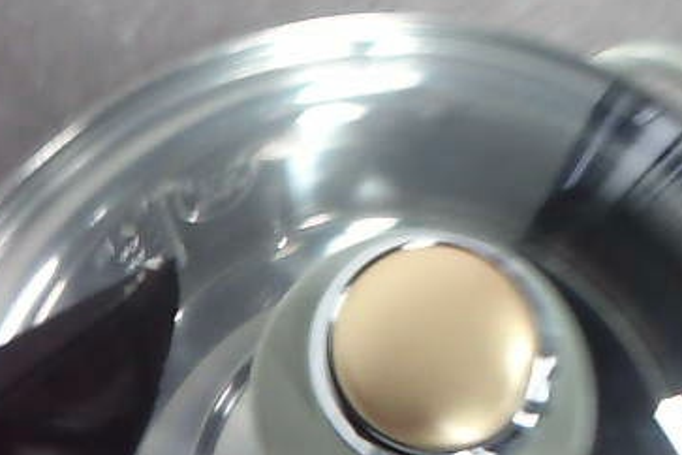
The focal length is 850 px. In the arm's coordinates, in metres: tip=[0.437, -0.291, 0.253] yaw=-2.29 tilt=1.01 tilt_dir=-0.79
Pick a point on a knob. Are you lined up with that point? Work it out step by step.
Knob: at (431, 352)
Spot straight below the gripper: (451, 364)
Error right in the picture ≈ -0.003 m
Error up in the picture ≈ 0.002 m
Picture right, in the arm's axes = (cos(yaw), sin(yaw)) = (cos(-2.29), sin(-2.29)) = (-0.659, -0.752)
Picture up, in the arm's axes = (-sin(yaw), cos(yaw)) = (0.752, -0.659)
Move = error right × picture right + error up × picture up = -0.003 × (-0.659, -0.752) + 0.002 × (0.752, -0.659) = (0.003, 0.001) m
Goal = tip + move = (0.437, -0.291) + (0.003, 0.001) = (0.440, -0.290) m
Length of the move = √(0.003² + 0.001²) = 0.003 m
Lined up (within 0.02 m)? 0.003 < 0.02, so yes
